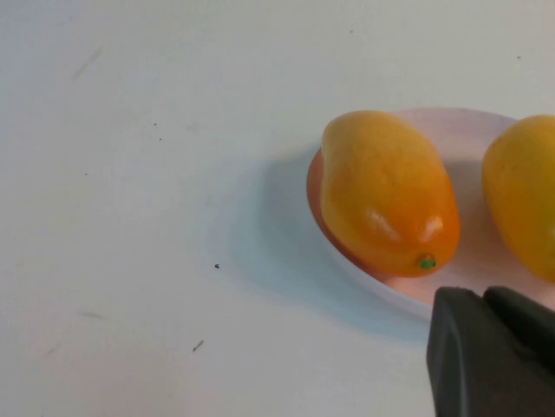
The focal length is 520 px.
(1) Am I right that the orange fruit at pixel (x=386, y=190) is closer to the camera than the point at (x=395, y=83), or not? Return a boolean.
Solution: true
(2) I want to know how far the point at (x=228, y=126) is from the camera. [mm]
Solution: around 390 mm
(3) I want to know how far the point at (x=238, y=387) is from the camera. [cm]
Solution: around 23.3 cm
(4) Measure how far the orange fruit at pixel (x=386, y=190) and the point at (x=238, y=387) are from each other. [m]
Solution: around 0.111 m
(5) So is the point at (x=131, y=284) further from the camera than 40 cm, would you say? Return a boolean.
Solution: false
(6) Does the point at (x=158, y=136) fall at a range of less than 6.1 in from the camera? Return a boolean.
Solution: false
